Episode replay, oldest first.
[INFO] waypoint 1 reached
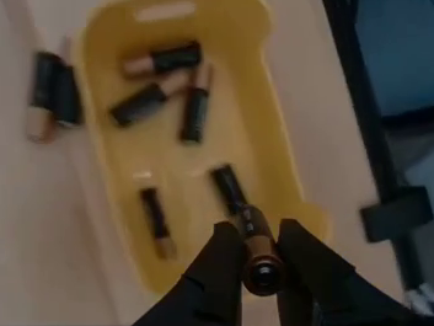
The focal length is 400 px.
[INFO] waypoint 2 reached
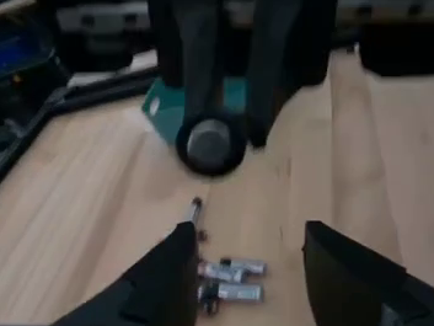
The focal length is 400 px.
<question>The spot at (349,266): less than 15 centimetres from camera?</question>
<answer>Yes.</answer>
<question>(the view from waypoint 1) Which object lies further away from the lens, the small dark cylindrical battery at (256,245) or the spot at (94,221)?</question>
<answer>The spot at (94,221).</answer>
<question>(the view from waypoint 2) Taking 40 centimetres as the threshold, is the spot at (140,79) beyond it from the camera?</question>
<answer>Yes.</answer>
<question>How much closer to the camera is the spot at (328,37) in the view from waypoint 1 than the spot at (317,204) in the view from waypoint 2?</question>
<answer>9.0 centimetres.</answer>
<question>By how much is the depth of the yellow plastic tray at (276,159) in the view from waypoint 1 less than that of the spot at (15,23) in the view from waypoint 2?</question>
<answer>295.7 centimetres.</answer>
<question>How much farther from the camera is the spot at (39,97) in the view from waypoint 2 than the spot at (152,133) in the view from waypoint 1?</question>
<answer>225.1 centimetres.</answer>
